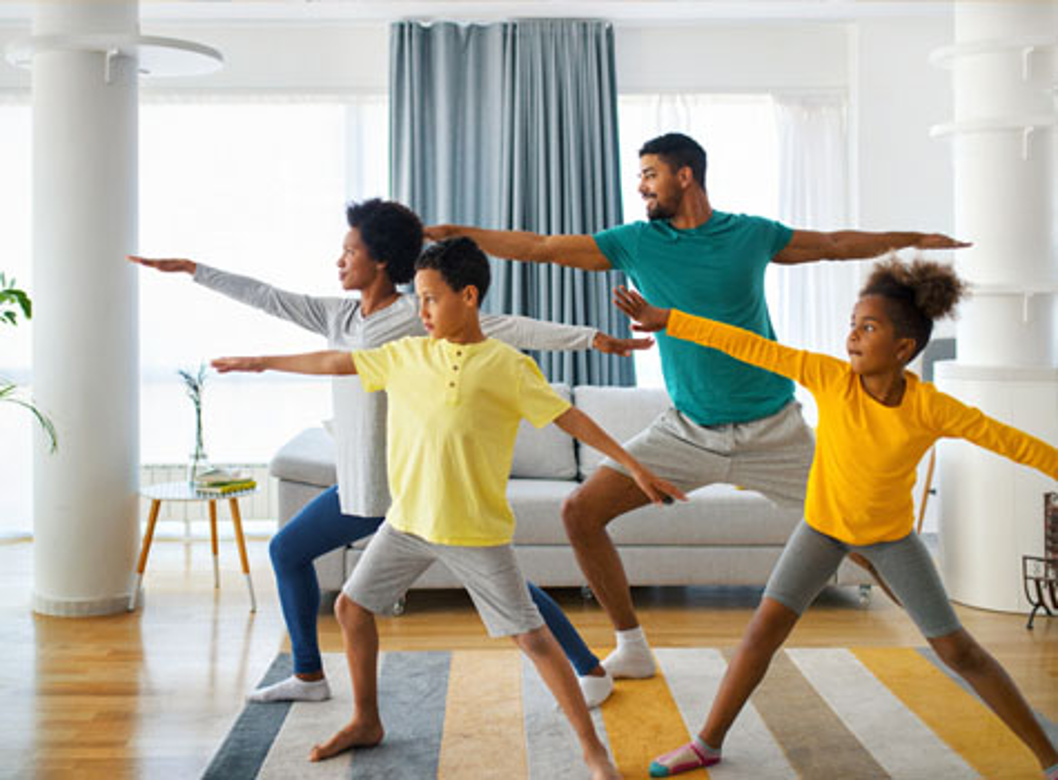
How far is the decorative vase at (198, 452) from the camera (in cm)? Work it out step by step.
Edge pixels: (202, 409), (191, 486)
True size: about 29.7 cm
Size in pixels = sqrt((202 - 191)^2 + (486 - 409)^2) = 78 px
Focal length: about 1160 px
Depth = focal length * true size / size in pixels = 1160 * 29.7 / 78 = 441.7 cm
